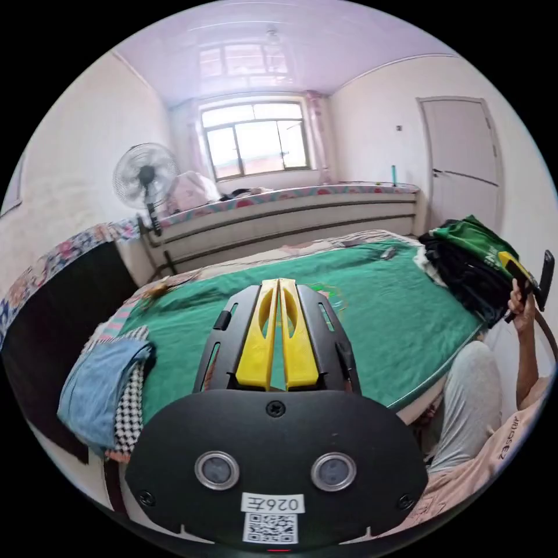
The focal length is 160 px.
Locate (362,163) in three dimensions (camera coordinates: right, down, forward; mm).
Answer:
(1712, -2506, 2615)

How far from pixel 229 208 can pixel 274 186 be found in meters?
2.187

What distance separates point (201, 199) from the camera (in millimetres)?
2105

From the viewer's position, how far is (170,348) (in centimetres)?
50.1

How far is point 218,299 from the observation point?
0.730 meters

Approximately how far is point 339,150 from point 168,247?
13.695ft

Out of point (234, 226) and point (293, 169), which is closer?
point (234, 226)

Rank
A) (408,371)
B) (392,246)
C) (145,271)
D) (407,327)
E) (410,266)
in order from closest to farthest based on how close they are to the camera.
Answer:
1. (408,371)
2. (407,327)
3. (410,266)
4. (392,246)
5. (145,271)

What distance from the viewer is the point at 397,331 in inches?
16.71

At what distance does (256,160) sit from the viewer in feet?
9.853

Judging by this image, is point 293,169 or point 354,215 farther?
point 293,169

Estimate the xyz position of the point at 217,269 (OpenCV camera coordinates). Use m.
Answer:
(-0.398, -0.088, 0.982)

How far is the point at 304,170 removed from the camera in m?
3.238

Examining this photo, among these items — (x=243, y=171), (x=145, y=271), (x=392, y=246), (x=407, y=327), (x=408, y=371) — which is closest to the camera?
(x=408, y=371)

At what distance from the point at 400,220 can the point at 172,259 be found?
3116mm

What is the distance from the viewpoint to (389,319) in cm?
46.7

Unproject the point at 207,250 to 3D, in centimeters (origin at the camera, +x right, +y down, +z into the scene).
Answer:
(-77.4, -35.0, 161.3)

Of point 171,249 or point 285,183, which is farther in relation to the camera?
point 285,183

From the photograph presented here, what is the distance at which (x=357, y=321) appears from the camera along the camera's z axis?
493 mm

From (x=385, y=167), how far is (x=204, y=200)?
3174 mm

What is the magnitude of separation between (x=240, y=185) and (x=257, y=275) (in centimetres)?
306.6

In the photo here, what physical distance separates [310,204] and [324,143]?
2858 mm

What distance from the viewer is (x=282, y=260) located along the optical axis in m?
0.966
